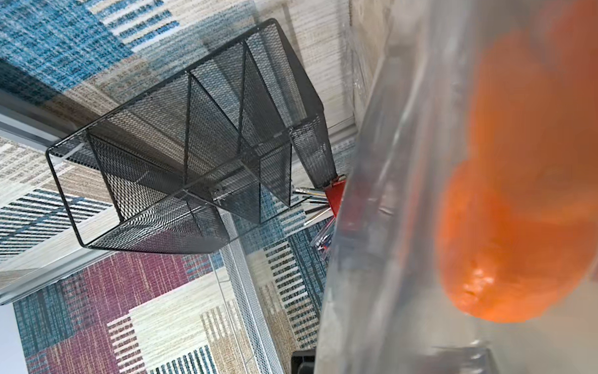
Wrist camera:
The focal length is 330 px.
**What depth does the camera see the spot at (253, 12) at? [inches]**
16.1

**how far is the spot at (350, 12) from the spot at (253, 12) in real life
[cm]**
11.4

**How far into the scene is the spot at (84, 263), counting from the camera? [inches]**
32.9

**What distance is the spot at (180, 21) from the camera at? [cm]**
38.7

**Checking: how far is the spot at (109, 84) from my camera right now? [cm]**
42.5

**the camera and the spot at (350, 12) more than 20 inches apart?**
Nope

